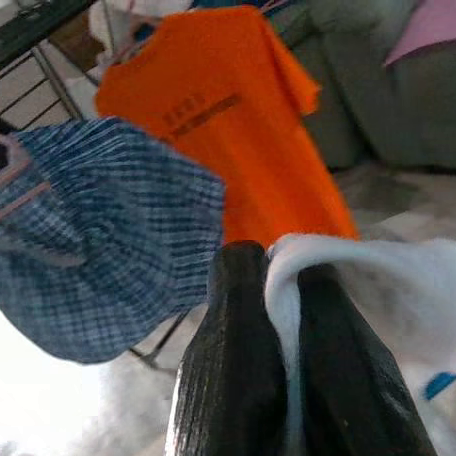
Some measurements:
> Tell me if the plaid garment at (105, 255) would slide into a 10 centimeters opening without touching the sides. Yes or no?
No.
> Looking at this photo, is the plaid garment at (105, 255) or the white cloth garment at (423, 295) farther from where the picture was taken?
The plaid garment.
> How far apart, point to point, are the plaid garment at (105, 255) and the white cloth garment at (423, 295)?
Approximately 66.8 centimeters.
